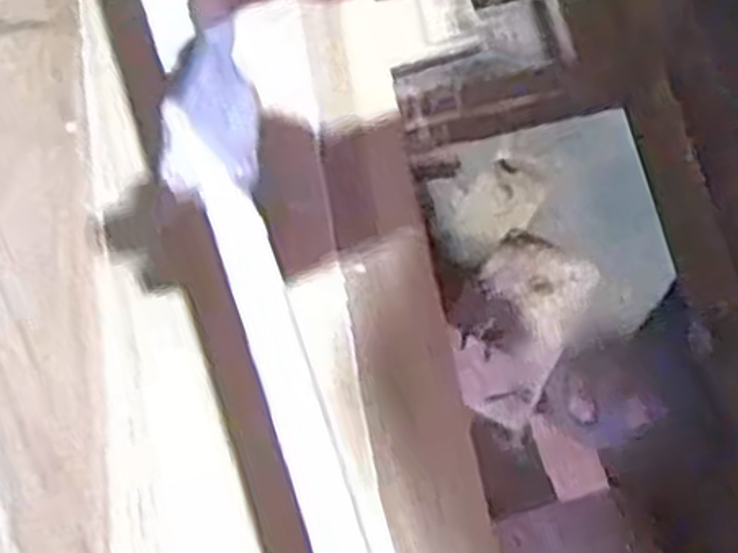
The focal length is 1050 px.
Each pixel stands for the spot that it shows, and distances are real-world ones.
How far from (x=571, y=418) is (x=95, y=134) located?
729 mm

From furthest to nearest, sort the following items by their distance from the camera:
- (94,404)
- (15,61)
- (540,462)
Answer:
1. (540,462)
2. (15,61)
3. (94,404)

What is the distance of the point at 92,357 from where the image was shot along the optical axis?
562mm

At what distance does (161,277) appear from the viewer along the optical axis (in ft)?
1.90

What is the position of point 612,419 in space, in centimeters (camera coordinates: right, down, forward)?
(28.0, 16.4, 117.8)

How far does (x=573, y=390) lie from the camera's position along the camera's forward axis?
119.5 centimetres

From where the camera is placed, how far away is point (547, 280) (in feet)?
3.83

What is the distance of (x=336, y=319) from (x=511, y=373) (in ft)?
1.98

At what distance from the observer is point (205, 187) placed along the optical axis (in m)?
0.48

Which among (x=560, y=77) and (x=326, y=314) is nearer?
(x=326, y=314)

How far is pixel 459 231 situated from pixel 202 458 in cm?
81.2

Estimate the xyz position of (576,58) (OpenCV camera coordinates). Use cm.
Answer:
(13.3, -13.9, 67.0)

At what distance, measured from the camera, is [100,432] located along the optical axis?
55.2 cm

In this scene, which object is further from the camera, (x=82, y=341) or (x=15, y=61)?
(x=15, y=61)

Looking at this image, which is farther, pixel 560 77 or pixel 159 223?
pixel 560 77

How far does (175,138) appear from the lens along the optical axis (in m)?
0.47

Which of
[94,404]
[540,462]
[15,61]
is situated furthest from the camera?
[540,462]

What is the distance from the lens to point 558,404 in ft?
3.89

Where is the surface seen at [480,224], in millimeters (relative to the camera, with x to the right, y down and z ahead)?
(142, -64, 1326)

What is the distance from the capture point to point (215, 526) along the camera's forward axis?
0.54 m

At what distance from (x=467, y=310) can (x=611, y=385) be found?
0.21 m

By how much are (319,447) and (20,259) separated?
0.20 meters

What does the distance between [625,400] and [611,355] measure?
0.06 meters
